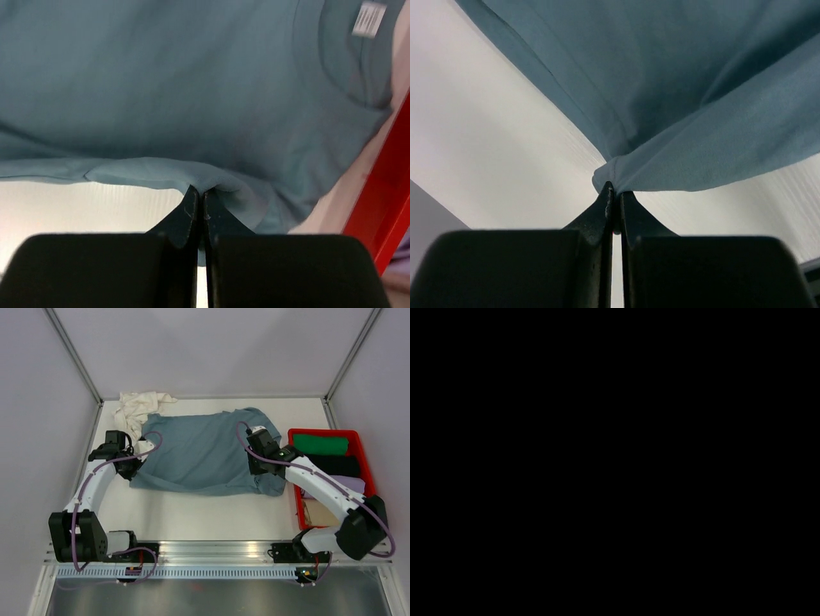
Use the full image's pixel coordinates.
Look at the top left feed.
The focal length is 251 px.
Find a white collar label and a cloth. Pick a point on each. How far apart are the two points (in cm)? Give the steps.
White collar label: at (370, 17), depth ≈ 23.2 cm
Cloth: at (193, 96), depth ≈ 25.5 cm
Gap across the image ≈ 18.0 cm
Depth gap = 25.5 - 23.2 = 2.3 cm
Distance = sqrt(gap across the image^2 + depth gap^2) = sqrt(18.0^2 + 2.3^2) = 18.1 cm
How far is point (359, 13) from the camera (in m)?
0.230
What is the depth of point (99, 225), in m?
0.299
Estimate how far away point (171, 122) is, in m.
0.263
